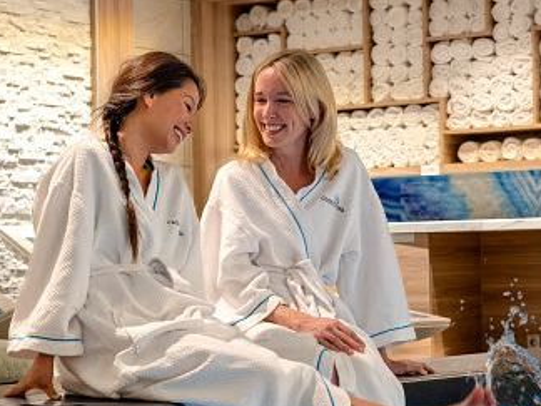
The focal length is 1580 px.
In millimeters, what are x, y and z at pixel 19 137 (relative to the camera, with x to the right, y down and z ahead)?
(-1684, -438, 10574)

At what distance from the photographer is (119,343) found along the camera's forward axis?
153 inches

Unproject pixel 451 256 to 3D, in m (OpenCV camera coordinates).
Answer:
(1.27, 0.38, 11.25)

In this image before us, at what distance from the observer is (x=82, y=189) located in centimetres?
387

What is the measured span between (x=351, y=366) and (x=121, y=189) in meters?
0.78

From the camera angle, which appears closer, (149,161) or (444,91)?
(149,161)

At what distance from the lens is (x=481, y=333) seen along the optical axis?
11440 millimetres

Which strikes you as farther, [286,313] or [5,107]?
[5,107]

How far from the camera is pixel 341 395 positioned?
3761 millimetres

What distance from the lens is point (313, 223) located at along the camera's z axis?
4.43 metres

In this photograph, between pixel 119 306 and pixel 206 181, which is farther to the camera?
pixel 206 181

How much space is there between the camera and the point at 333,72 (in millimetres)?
11675

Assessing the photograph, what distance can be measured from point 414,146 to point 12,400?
7446mm

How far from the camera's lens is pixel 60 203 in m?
3.87

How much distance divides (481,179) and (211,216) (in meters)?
6.41

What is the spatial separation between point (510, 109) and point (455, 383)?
20.2ft

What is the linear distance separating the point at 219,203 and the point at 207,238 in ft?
0.34

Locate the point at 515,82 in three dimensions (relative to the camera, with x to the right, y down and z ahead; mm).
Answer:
(1627, -799, 10711)

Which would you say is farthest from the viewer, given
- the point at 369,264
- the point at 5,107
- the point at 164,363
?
the point at 5,107

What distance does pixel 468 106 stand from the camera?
10.9 meters

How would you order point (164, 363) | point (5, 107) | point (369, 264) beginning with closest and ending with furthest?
point (164, 363), point (369, 264), point (5, 107)

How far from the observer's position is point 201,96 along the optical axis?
4.10m

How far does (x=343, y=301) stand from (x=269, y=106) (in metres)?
0.60
